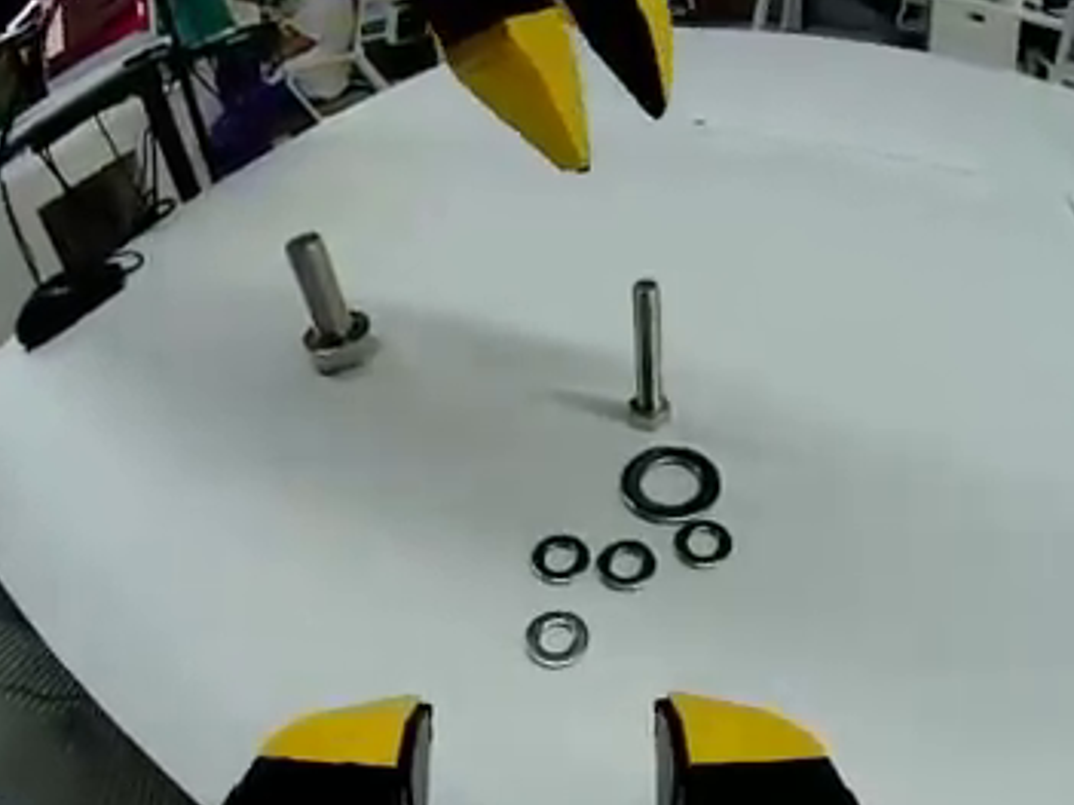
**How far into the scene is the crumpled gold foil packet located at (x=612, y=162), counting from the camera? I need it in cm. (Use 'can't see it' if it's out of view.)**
can't see it

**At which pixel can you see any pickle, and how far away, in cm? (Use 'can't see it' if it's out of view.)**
can't see it

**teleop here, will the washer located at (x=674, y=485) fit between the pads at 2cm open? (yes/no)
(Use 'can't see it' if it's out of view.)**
no

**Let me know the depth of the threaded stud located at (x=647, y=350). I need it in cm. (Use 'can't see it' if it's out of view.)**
23.5

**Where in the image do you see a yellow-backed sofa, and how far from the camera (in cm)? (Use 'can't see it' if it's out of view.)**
can't see it

